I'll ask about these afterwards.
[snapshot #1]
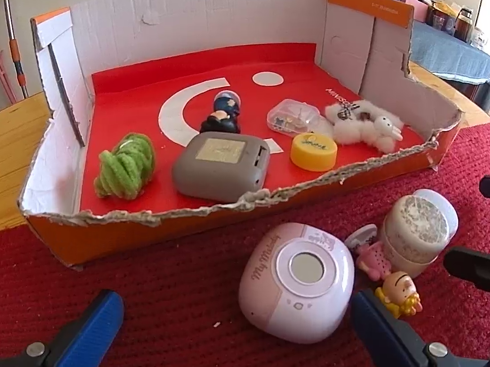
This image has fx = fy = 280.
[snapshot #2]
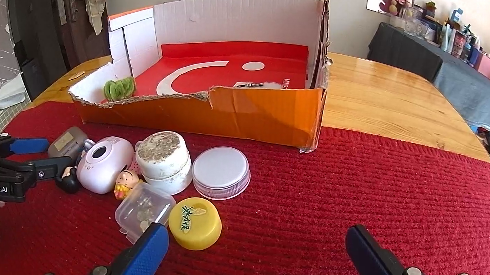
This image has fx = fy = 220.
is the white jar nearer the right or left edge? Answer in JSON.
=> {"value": "left"}
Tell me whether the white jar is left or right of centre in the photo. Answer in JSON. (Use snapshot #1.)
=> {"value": "right"}
